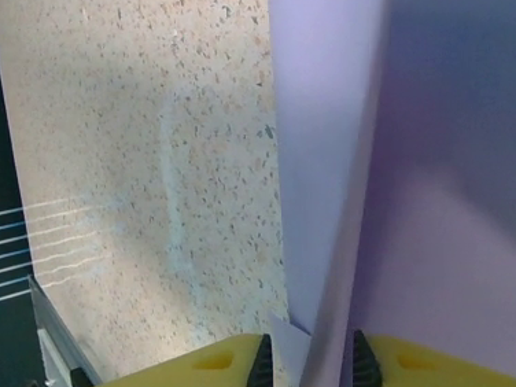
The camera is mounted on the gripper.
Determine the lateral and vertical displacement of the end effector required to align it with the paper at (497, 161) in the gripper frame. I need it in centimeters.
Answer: Right by 3.8 cm; up by 2.3 cm.
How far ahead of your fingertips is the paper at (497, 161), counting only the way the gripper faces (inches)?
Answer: 1.2 in.
